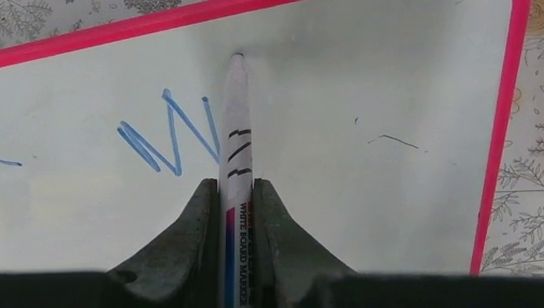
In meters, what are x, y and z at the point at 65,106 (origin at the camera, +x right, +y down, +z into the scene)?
(-0.090, -0.020, 0.194)

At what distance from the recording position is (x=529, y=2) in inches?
6.21

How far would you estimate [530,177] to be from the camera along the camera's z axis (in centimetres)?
37.1

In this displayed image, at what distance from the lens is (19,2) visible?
43.1 cm

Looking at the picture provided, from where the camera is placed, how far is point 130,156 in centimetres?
21.9

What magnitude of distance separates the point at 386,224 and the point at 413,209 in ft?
0.063

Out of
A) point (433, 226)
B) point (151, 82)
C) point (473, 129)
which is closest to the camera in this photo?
point (151, 82)

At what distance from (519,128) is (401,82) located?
0.230 meters

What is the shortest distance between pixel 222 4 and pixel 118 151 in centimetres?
9.5

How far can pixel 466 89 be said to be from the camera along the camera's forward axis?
0.190m

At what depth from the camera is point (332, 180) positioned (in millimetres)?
238

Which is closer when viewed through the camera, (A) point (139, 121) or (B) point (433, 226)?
(A) point (139, 121)

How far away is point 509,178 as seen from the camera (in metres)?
0.374

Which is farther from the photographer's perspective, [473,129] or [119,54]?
[473,129]

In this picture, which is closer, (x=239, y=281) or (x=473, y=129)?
(x=239, y=281)

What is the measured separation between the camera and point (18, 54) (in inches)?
6.79

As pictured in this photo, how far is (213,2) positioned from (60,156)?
11.5cm

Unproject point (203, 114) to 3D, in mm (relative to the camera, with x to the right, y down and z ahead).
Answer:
(-30, -17, 199)

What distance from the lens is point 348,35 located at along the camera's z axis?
0.557 feet

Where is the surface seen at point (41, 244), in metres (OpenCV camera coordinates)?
(-0.143, 0.056, 0.281)

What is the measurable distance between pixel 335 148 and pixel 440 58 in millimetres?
63

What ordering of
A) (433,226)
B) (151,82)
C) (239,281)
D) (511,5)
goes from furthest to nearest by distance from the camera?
(433,226)
(151,82)
(511,5)
(239,281)

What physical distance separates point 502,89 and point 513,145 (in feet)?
0.676
